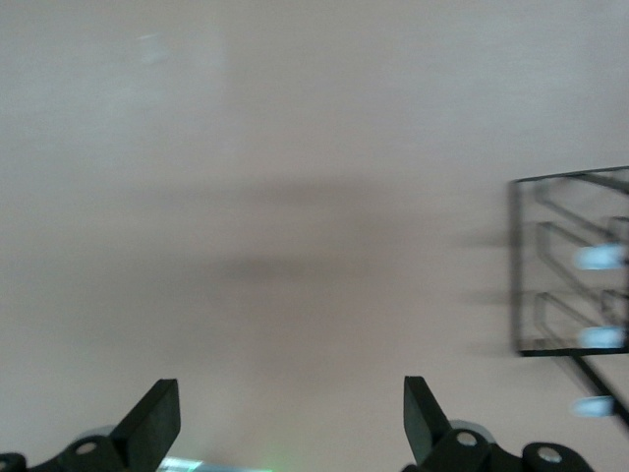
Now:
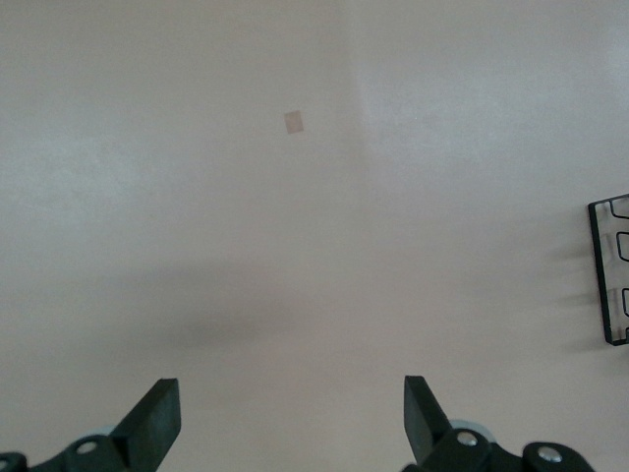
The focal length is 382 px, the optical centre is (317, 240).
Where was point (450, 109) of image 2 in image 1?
[337, 42]
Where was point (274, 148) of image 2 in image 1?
[133, 83]
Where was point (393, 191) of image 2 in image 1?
[265, 144]
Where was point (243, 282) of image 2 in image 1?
[111, 231]
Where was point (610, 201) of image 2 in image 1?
[542, 180]
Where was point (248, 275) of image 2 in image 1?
[116, 224]
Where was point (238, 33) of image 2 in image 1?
out of view
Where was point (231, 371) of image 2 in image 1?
[107, 317]
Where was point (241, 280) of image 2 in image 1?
[109, 228]
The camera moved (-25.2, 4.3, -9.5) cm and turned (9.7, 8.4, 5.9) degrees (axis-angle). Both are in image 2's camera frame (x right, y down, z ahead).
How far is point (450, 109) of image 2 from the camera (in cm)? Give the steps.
In image 1: (337, 42)
Lens distortion: small
Corrected for the turn = (337, 42) rotated by (-9.7, -8.4, -5.9) degrees = (265, 119)
Shift in x = 265 - 450 = -185 px
Pixels from centre = 265 - 317 = -52 px
Depth = (focal length * move right - pixels from centre * move ahead) / shift = (382 * (-25.2) - (-52) * (-9.5)) / (-185) = (-9626.4 - 494) / (-185) = -10120.4 / (-185) = 54.7 cm
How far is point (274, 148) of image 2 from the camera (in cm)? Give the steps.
In image 1: (133, 83)
Lens distortion: small
Corrected for the turn = (133, 83) rotated by (-9.7, -8.4, -5.9) degrees = (57, 167)
Shift in x = 57 - 274 = -217 px
Pixels from centre = 57 - 317 = -260 px
Depth = (focal length * move right - pixels from centre * move ahead) / shift = (382 * (-25.2) - (-260) * (-9.5)) / (-217) = (-9626.4 - 2470) / (-217) = -12096.4 / (-217) = 55.7 cm
